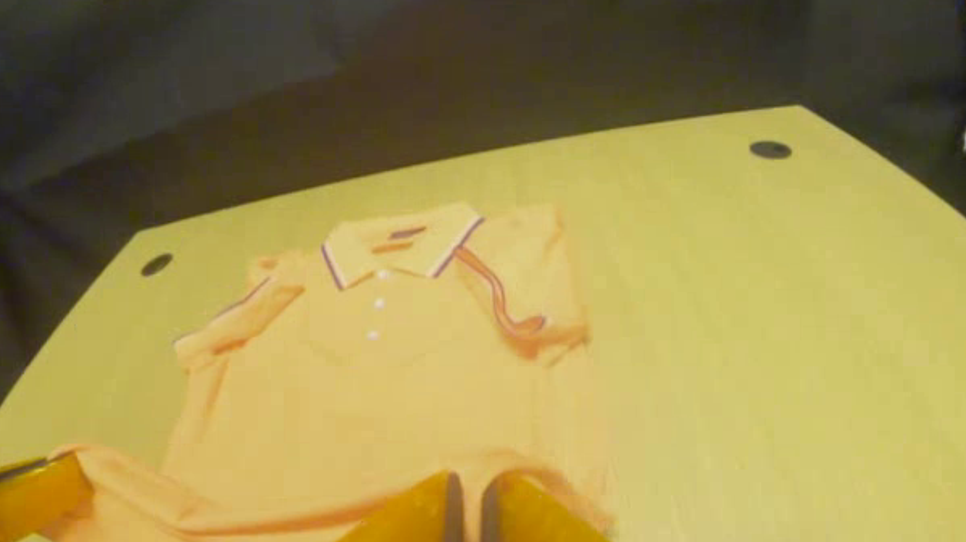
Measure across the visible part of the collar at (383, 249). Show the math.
Physical size ≈ 15.6 cm
Endpoints: (325, 260), (468, 235)
Size in the image = √((468 − 325)² + (260 − 235)²) = 145 px
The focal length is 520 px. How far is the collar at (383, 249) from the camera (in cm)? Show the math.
Distance = focal length × physical size / size in the image = 520 × 15.6 / 145 = 55.9 cm
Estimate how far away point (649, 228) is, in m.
0.48
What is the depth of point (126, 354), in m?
0.48
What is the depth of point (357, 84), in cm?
62.9
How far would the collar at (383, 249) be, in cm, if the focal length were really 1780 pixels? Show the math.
Distance = focal length × physical size / size in the image = 1780 × 15.6 / 145 = 191.5 cm
